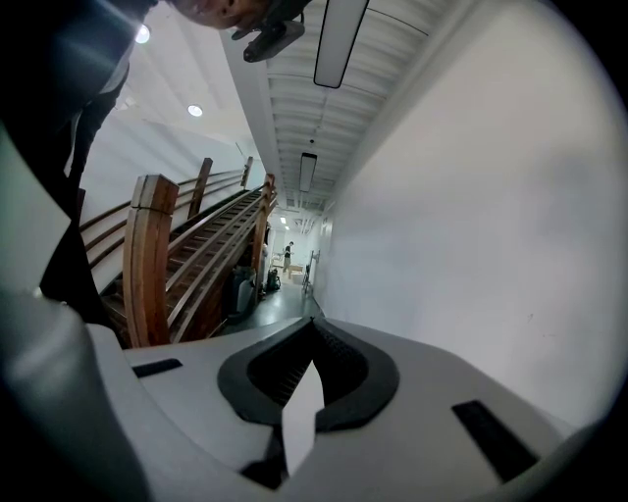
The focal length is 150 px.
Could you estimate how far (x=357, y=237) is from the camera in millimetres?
1498

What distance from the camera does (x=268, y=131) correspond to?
1.445 m

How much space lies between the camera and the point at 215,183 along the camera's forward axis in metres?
2.882

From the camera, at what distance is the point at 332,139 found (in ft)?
5.654

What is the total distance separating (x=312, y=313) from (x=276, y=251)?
2.246m

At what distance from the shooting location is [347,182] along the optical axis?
2.074 metres

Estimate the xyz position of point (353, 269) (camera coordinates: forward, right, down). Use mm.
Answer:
(1501, 402, 205)

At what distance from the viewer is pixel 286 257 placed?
4086 mm

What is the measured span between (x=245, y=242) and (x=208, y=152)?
7.519 feet

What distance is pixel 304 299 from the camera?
10.858 ft

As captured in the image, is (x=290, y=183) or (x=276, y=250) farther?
(x=276, y=250)

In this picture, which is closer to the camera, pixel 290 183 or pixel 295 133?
pixel 295 133

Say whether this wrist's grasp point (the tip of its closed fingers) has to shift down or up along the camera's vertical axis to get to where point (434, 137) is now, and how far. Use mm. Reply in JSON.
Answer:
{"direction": "up", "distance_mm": 624}

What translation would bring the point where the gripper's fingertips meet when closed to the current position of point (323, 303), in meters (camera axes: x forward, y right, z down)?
(2.472, 0.158, 0.923)

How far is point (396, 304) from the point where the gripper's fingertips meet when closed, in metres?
0.850

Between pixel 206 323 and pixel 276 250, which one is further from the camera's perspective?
pixel 276 250

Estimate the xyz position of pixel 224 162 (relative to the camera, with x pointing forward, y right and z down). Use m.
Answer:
(3.096, -2.297, -2.213)

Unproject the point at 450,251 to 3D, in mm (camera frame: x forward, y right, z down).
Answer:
(469, 542, 8)

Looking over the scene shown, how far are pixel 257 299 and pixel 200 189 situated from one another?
2.435m

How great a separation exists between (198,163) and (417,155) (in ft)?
11.264

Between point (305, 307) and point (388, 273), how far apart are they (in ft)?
7.441

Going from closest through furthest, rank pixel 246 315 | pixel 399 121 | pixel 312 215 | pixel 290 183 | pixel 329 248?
pixel 399 121, pixel 246 315, pixel 329 248, pixel 290 183, pixel 312 215

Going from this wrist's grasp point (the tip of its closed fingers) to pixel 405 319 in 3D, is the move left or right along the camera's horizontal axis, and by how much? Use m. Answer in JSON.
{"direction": "right", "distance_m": 0.480}

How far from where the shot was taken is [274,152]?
1930mm

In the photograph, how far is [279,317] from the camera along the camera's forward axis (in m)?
2.175

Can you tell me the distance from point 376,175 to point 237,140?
13.085ft

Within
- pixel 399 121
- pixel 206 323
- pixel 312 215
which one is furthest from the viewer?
pixel 312 215
